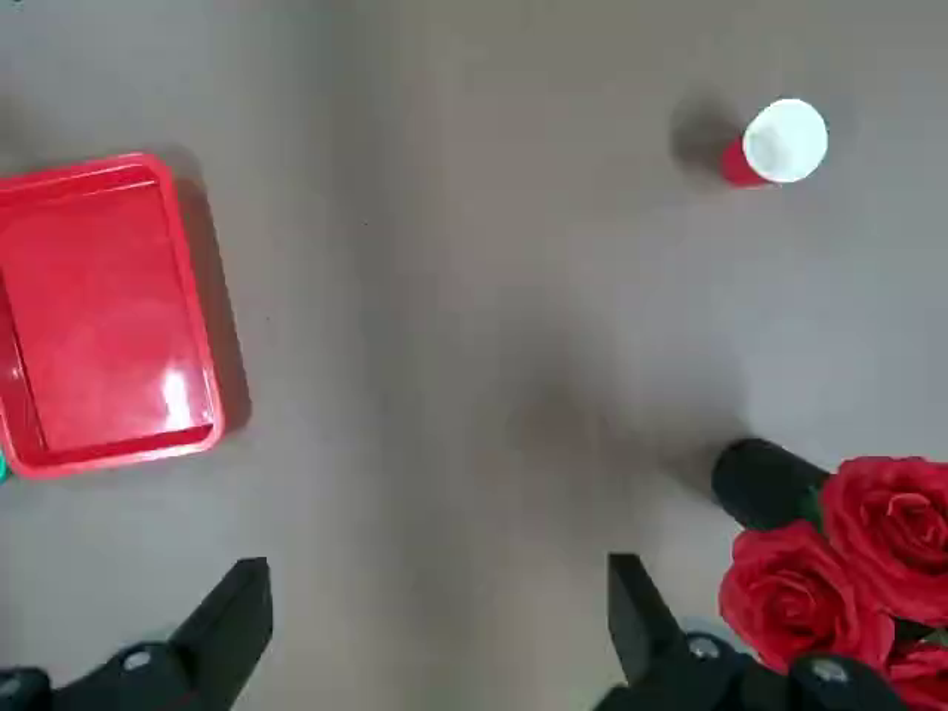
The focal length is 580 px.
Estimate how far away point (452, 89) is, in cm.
61.6
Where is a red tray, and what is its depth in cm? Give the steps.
Position in the image: (107, 366)
Endpoints: (65, 167), (118, 463)
Size in pixels = √((118 - 65)² + (463 - 167)²) = 301 px
True size ≈ 32.7 cm
Depth = focal length · true size / size in pixels = 580 · 32.7 / 301 = 63.0 cm
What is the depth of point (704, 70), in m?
0.607
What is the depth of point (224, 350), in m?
0.654
